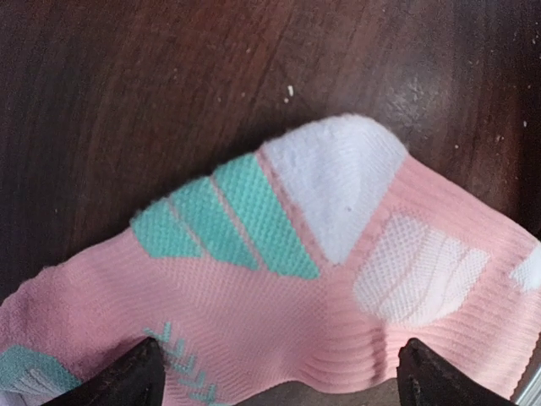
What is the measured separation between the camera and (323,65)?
0.083 m

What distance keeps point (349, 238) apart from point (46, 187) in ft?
0.336

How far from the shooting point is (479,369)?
0.098 meters

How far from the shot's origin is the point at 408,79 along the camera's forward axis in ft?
0.293

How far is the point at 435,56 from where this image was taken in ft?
0.291

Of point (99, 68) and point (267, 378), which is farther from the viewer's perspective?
point (267, 378)

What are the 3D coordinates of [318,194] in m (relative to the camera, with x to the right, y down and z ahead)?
(0.011, -0.005, 0.076)

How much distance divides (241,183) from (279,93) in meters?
0.032

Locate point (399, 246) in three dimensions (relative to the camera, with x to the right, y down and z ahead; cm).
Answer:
(3.9, 1.1, 8.6)

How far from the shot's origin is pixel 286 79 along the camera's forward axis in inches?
3.26

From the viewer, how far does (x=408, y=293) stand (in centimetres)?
9.1

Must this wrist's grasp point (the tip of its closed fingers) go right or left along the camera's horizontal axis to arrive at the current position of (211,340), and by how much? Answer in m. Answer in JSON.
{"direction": "left", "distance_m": 0.023}

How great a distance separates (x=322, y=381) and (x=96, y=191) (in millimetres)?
103

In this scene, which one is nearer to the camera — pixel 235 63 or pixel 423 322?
pixel 235 63

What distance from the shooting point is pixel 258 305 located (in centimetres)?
8.7

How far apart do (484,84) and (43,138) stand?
0.176 metres

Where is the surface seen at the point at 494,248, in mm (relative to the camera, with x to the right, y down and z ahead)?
(91, 15, 96)

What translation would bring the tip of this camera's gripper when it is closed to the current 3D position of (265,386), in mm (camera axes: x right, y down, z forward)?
(-6, 15, 3)

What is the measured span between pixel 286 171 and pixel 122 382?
0.252 ft

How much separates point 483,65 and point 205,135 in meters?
0.122

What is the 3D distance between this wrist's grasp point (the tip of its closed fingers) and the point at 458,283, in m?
0.077

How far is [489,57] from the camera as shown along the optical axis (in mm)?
93

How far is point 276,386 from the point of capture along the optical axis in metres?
0.108
